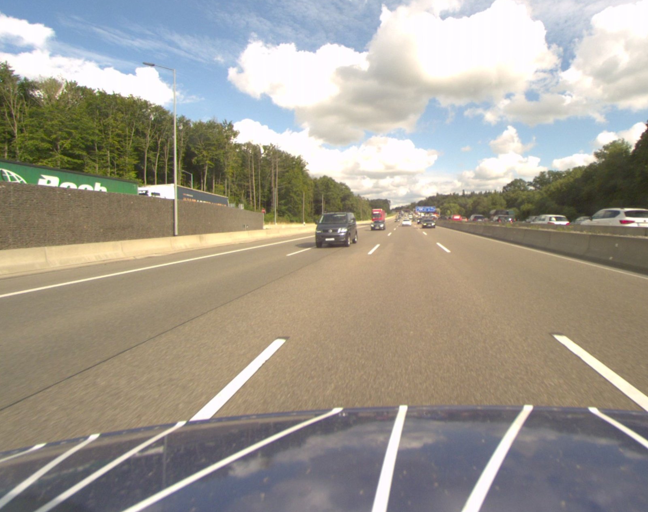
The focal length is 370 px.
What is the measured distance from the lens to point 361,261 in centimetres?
1465

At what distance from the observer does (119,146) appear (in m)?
88.1

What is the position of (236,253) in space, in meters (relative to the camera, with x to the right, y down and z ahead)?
(-4.22, -0.23, 21.05)

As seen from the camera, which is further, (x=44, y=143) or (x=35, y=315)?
(x=44, y=143)

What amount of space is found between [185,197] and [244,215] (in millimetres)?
8852

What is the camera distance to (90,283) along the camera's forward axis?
12689 millimetres

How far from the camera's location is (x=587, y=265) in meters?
9.77

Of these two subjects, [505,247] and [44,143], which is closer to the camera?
[505,247]

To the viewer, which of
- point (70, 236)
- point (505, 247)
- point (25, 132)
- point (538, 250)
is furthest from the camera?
point (25, 132)

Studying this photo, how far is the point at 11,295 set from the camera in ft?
37.7

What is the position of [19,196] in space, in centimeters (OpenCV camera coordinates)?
(-1258, -275, 1904)

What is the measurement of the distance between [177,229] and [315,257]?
1576 cm

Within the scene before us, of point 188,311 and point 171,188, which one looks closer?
point 188,311

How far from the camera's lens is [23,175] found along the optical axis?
23301mm

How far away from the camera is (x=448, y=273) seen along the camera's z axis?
1018 centimetres

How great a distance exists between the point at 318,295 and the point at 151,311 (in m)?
3.18

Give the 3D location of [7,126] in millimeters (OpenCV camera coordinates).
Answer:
(-59026, -25765, 84830)

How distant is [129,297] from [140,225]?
17760 millimetres

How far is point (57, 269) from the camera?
52.7 ft

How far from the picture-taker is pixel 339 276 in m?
11.2

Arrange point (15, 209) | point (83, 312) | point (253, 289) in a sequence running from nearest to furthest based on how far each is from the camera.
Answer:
point (83, 312), point (253, 289), point (15, 209)

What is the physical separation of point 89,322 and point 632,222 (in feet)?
57.4

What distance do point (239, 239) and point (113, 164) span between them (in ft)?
232
